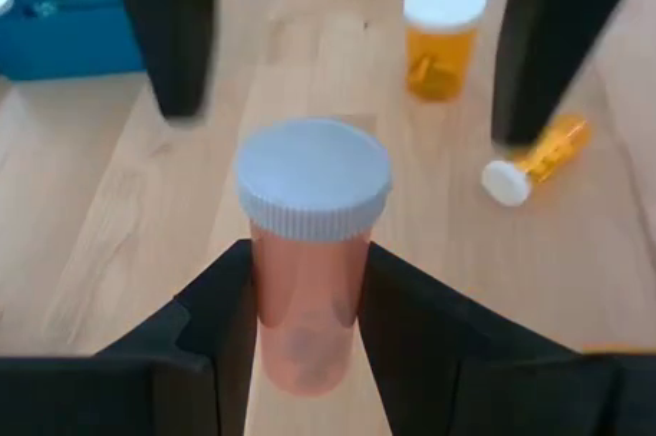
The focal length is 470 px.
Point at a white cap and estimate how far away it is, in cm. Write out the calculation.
Location: (315, 178)
Edge pixels: (237, 179), (391, 179)
Size in pixels = 391 - 237 = 154 px
Real size ≈ 2.5 cm
Depth = focal length × real size / size in pixels = 470 × 2.5 / 154 = 7.6 cm
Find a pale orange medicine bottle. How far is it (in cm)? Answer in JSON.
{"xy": [303, 296], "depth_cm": 8.7}
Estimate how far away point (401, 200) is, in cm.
27.6
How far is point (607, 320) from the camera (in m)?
0.218
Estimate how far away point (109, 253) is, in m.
0.298
